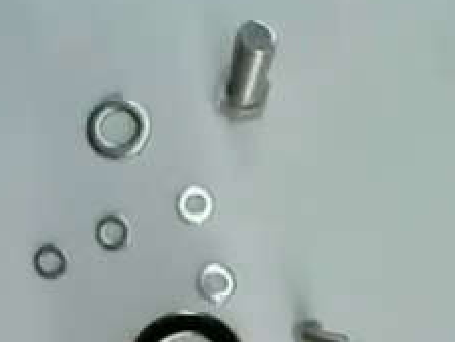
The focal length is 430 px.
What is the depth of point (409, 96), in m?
0.24
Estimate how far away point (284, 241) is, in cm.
22.5
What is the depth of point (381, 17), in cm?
25.8
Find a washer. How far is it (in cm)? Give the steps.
Pixel: (118, 106)
Endpoints: (87, 127), (148, 127)
Size in the image = 148 - 87 = 61 px
Actual size ≈ 3.5 cm
Depth = focal length · actual size / size in the image = 430 · 3.5 / 61 = 24.7 cm
